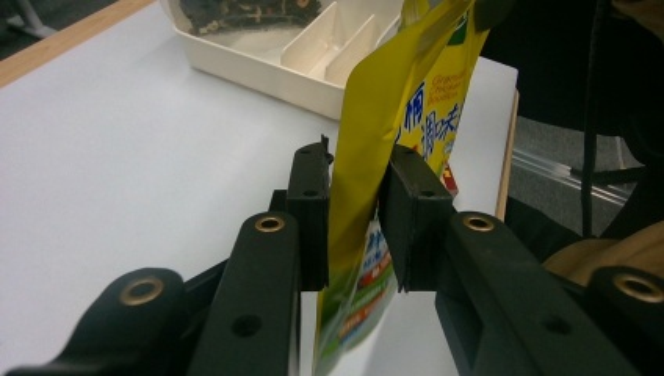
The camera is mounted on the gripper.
**Question:** Checking: how far is the pouch @ <392, 118> from my camera right now?
[A] 8.9 centimeters
[B] 15.3 centimeters
[C] 3.0 centimeters
[D] 5.2 centimeters
**Answer:** [A]

**Question:** Judge whether the tray @ <299, 54> lies more than 25 centimeters away from the camera.
[A] Yes
[B] No
**Answer:** [A]

**Question:** What's the length of the vector from the point at <149, 32> to the tray @ <299, 54>?
[A] 22.4 centimeters
[B] 11.0 centimeters
**Answer:** [A]

**Question:** Camera distance of the point at <102, 113>?
[A] 69.1 centimeters
[B] 34.4 centimeters
[C] 17.2 centimeters
[D] 138.5 centimeters
**Answer:** [B]

**Question:** the point at <149, 32> vs the point at <79, 267>, which is further away
[A] the point at <149, 32>
[B] the point at <79, 267>
**Answer:** [A]

**Question:** Guess how far the point at <428, 77> is from the lens.
[A] 12.5 centimeters
[B] 8.0 centimeters
[C] 19.4 centimeters
**Answer:** [A]

**Question:** How far away does the point at <423, 259> sit from the point where this was shot?
[A] 14.8 centimeters
[B] 8.6 centimeters
**Answer:** [B]

